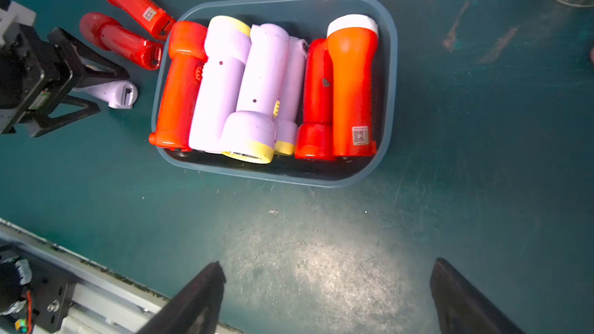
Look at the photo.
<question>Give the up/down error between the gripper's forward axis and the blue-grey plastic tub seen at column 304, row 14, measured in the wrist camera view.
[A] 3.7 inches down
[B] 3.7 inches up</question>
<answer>B</answer>
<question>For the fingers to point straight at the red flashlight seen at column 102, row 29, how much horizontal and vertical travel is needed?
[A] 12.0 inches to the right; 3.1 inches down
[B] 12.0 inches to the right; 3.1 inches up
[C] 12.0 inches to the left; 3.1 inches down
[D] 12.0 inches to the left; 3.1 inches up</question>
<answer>D</answer>
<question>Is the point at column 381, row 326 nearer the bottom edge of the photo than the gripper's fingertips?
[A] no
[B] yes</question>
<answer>B</answer>
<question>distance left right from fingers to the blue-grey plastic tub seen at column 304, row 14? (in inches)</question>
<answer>0.6 inches to the left</answer>
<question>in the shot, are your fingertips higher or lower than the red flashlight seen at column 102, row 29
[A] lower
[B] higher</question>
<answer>A</answer>
